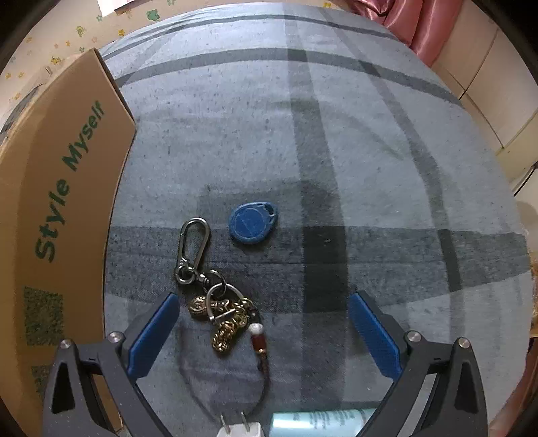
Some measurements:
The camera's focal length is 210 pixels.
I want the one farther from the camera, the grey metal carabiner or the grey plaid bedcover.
the grey plaid bedcover
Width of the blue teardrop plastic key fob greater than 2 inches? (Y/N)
N
